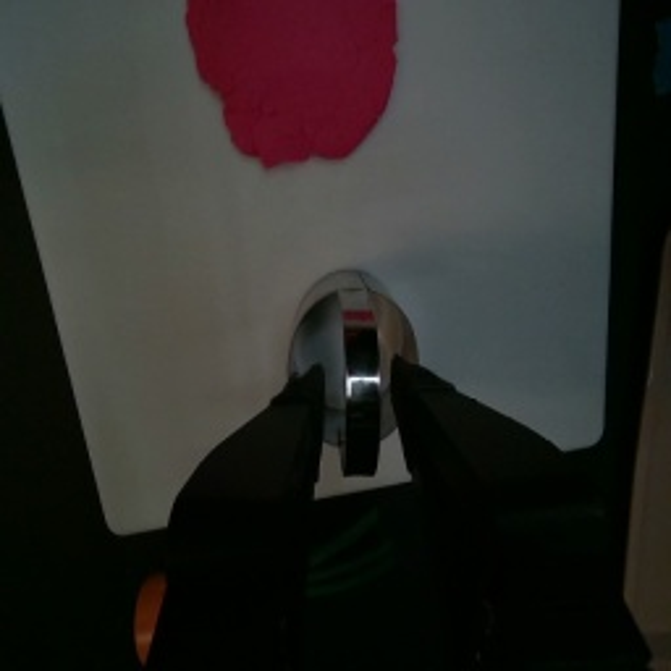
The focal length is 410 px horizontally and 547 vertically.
Query: What's the camera depth reading for point (x=525, y=444)? Tell me briefly.
Result: The range from the camera to point (x=525, y=444) is 85 mm.
Query: whether point (x=64, y=638) is farther from the viewer than point (x=543, y=182)
(Y/N)
Result: Y
Query: Depth estimate for the board located at (x=158, y=315), please. Use a full sentence.
Result: Along the camera's viewing axis, the board located at (x=158, y=315) is 200 mm out.
Query: Please report how much more distance separates the camera from point (x=630, y=525) than from point (x=344, y=51). Use a full sentence.
Result: In this image, point (x=630, y=525) is behind point (x=344, y=51) by roughly 65 mm.
Query: i need the depth for point (x=22, y=273)
Tell me briefly.
Result: Point (x=22, y=273) is at a depth of 192 mm.
